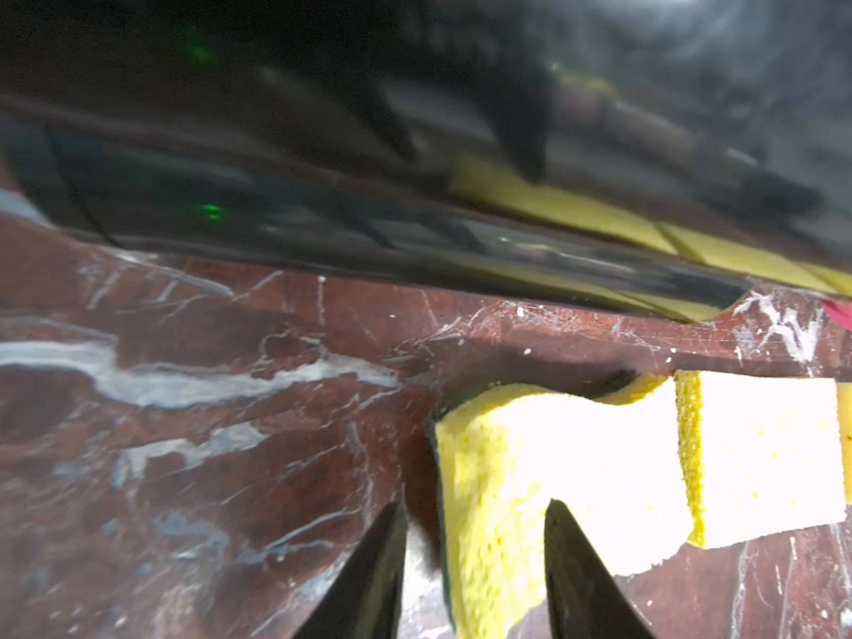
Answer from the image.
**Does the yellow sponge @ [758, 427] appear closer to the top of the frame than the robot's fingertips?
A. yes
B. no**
A

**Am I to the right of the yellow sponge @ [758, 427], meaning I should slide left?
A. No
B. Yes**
A

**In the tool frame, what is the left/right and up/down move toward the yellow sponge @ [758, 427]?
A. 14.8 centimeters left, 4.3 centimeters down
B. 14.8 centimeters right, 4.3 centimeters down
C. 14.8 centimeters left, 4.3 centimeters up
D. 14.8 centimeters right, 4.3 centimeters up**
B

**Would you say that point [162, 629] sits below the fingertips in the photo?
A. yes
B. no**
A

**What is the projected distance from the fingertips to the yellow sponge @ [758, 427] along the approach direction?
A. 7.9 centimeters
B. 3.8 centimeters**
A

